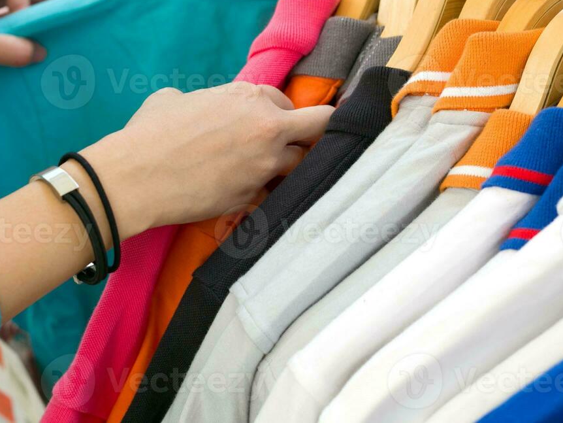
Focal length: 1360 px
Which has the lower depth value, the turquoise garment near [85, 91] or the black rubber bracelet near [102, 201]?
the black rubber bracelet

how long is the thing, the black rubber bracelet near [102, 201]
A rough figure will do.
6 cm

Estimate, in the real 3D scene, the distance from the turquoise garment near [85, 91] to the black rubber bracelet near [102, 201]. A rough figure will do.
22 cm

